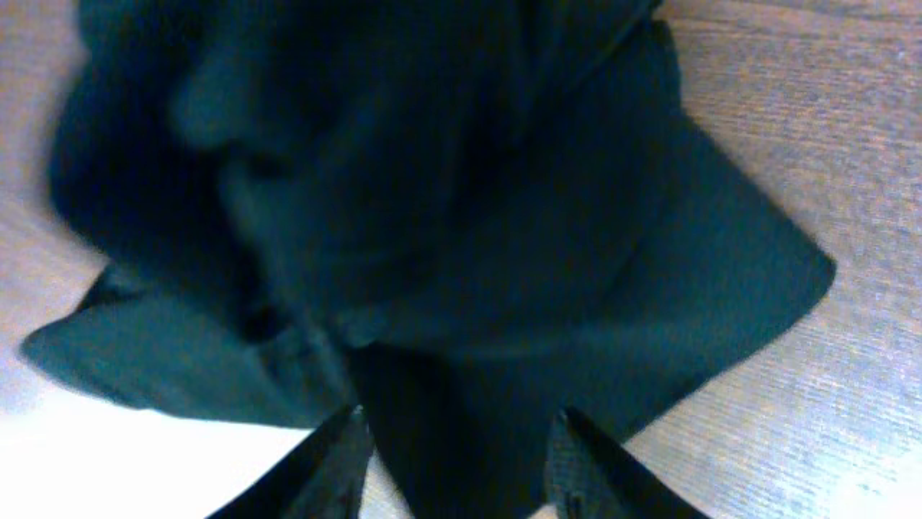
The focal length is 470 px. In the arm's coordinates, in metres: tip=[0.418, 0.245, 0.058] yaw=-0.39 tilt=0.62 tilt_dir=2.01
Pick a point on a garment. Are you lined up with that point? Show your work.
Garment: at (562, 232)
Where the gripper would land if lowered straight down: (550, 362)
Offset right in the picture ≈ 0.006 m
Offset up in the picture ≈ 0.041 m
Picture right, in the arm's axes = (cos(yaw), sin(yaw)) = (cos(-0.39), sin(-0.39)) = (0.925, -0.380)
Picture up, in the arm's axes = (-sin(yaw), cos(yaw)) = (0.380, 0.925)
Move = offset right * picture right + offset up * picture up = 0.006 * (0.925, -0.380) + 0.041 * (0.380, 0.925) = (0.021, 0.036) m
Goal = tip + move = (0.418, 0.245) + (0.021, 0.036) = (0.439, 0.281) m
Distance to move = sqrt(0.021^2 + 0.036^2) = 0.042 m
Lined up (within 0.02 m)? 0.042 >= 0.02, so no
